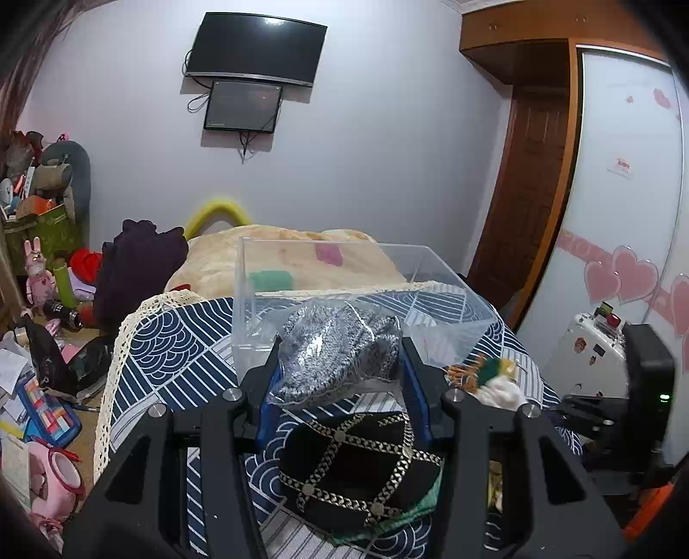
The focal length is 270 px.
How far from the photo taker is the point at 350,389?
0.323ft

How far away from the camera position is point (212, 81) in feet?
3.312

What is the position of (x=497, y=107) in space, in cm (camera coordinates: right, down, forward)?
(138.7, -155.7, 174.0)

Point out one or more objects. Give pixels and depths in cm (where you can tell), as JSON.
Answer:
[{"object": "clear plastic bin", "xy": [327, 267]}, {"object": "clear plastic bag", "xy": [340, 353]}, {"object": "beige blanket", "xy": [224, 258], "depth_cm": 64.8}]

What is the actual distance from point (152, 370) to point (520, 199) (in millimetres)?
2396

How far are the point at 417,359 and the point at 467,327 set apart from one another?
168 mm

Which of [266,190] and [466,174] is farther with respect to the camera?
[466,174]

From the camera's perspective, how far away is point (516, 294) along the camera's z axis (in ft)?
5.861

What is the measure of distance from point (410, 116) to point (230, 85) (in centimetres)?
118.2

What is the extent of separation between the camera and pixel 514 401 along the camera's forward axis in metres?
0.171

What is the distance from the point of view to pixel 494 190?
2.047 meters

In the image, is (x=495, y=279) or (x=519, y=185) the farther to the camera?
(x=495, y=279)

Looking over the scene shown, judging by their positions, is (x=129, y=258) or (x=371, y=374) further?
(x=129, y=258)

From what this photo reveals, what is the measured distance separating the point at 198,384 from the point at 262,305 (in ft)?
0.428

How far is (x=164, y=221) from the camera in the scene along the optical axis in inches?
50.44

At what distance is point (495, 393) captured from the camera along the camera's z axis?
0.179 metres

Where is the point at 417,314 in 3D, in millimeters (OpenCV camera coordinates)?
(98, 49, 352)

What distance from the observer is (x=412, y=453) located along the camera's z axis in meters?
0.147
